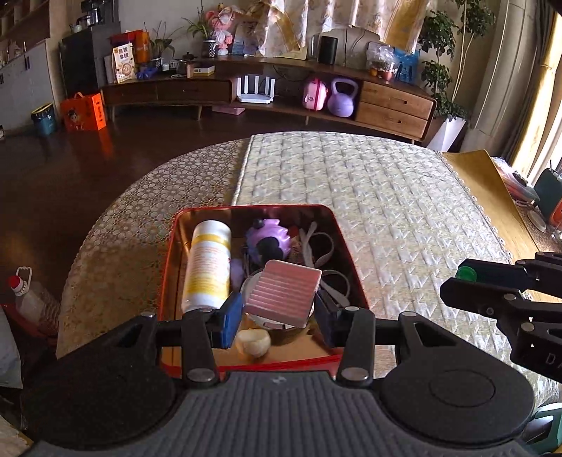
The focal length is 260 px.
Find how much deeper point (351, 104) is than point (268, 210) in this image.
A) 0.9 feet
B) 4.0 feet
C) 1.9 feet
-> B
If I drew a straight line from point (351, 104) to point (131, 162), how long would it be?
A) 10.2 feet
B) 4.6 feet
-> B
what's the gap in depth from point (368, 210) to point (124, 72)
A) 3.7 feet
B) 2.1 feet
-> A
please estimate depth for point (389, 117)
A) 0.9 feet
B) 2.8 feet
C) 4.9 feet
D) 1.6 feet
-> C
What's the camera's distance to point (393, 77)?
A) 8.6 feet
B) 4.9 feet
-> B
What's the camera depth reading for point (131, 162)?
A) 2.6 feet
B) 7.6 feet
C) 4.4 feet
D) 1.5 feet
-> C
